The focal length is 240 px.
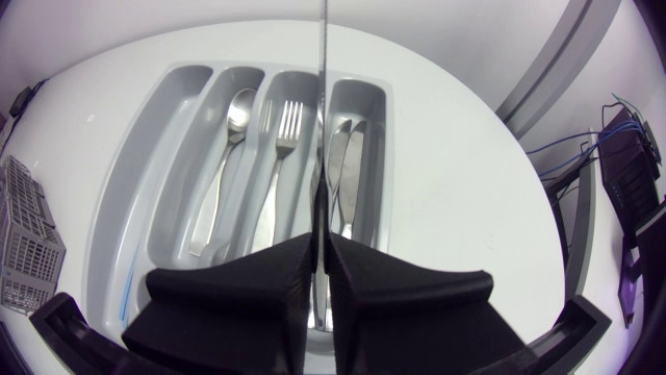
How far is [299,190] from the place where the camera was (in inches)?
8.55

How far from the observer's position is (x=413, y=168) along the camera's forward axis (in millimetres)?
262

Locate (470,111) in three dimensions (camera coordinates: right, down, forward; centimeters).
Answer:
(23.8, -10.3, 31.9)

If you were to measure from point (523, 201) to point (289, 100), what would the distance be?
1.160 ft

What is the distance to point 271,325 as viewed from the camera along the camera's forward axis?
4.4 cm

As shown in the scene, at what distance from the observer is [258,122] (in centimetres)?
22.1

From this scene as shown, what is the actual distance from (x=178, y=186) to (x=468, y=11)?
1.964ft

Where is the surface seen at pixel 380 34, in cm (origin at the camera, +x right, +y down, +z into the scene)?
(12.6, -31.1, 44.7)

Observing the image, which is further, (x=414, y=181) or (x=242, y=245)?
(x=414, y=181)

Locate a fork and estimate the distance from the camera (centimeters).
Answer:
(283, 135), 25.2 centimeters

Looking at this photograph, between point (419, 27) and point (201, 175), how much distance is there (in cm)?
50.7

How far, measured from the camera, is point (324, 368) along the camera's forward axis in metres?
0.130

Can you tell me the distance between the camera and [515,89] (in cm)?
29.4

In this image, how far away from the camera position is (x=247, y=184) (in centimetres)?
21.2

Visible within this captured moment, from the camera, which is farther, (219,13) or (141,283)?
(219,13)

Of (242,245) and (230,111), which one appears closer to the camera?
(242,245)

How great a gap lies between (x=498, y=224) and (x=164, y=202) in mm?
369

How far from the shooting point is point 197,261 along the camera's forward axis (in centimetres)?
19.3

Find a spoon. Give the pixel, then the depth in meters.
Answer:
(234, 124), 0.253 meters
